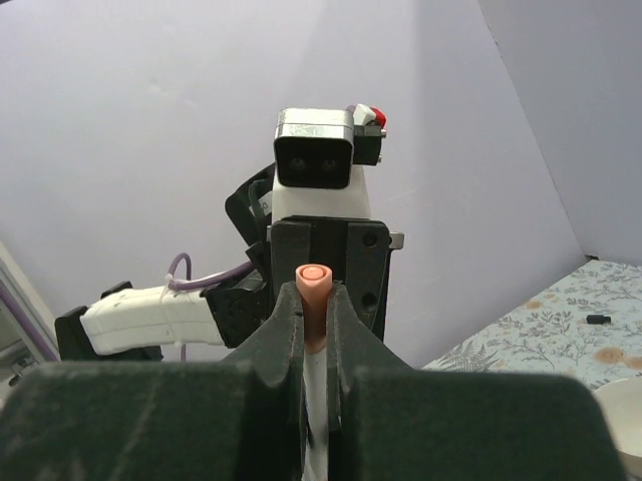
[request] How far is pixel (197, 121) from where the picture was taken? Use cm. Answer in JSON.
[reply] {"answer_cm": 70.5}
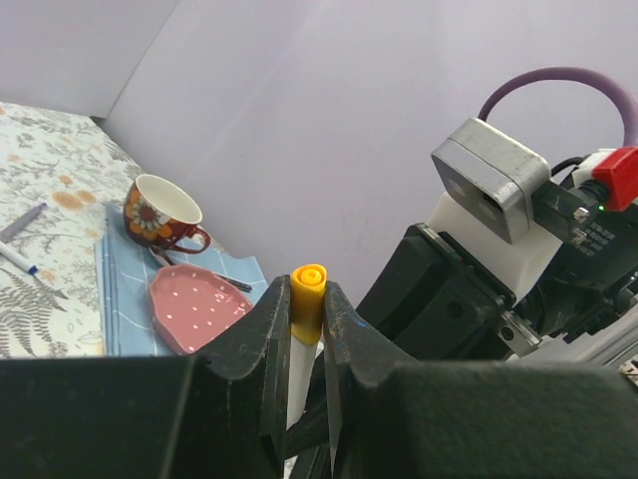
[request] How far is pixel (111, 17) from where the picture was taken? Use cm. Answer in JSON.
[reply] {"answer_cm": 68.8}
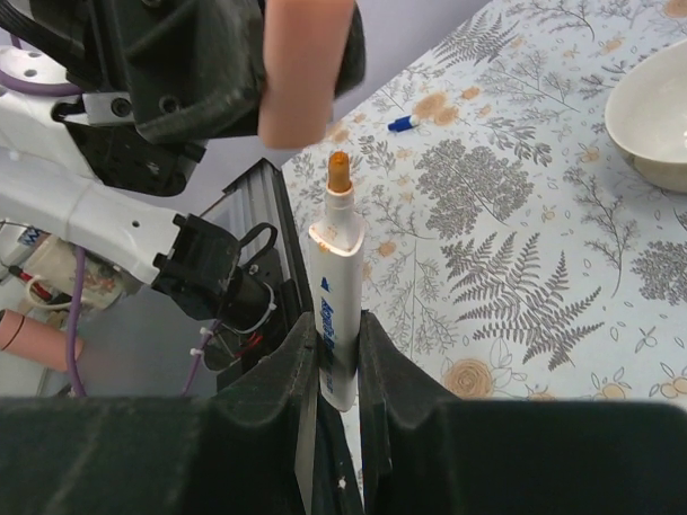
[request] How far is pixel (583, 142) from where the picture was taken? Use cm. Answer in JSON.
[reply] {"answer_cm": 39.4}
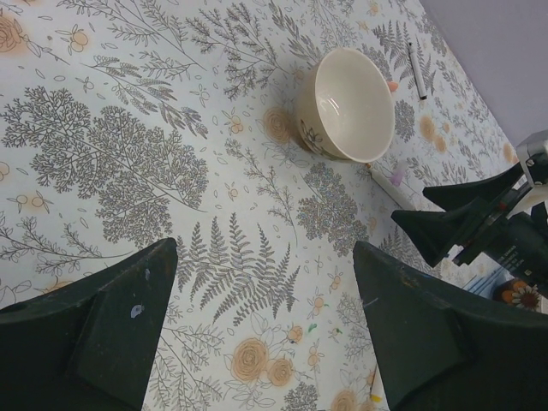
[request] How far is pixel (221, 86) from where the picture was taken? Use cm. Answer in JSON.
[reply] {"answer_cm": 32.3}
